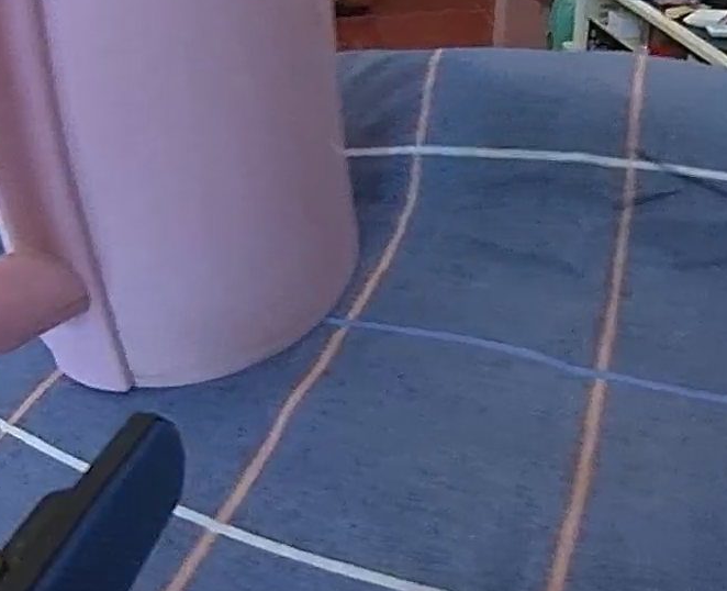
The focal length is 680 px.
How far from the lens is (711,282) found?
221mm

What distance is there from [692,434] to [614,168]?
0.110 m

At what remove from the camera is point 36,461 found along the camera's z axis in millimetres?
193

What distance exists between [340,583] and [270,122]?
12.8 centimetres

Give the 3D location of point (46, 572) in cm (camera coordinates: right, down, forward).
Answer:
(-3.9, 3.4, 7.1)

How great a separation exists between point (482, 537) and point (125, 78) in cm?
14.9

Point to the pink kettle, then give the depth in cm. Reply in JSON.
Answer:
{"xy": [146, 47], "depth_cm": 15.6}

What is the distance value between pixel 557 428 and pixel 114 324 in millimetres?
139

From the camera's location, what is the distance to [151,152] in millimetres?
173

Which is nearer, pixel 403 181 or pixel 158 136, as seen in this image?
pixel 158 136

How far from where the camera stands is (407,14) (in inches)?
117.54

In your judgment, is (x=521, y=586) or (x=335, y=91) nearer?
(x=521, y=586)

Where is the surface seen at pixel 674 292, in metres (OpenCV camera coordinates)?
(0.111, 0.001, 0.223)

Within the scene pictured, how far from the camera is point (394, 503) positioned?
177 mm

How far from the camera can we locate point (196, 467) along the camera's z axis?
19.2 centimetres

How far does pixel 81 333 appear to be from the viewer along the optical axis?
202 mm

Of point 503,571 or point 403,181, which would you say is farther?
point 403,181

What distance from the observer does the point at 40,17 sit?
5.59 inches
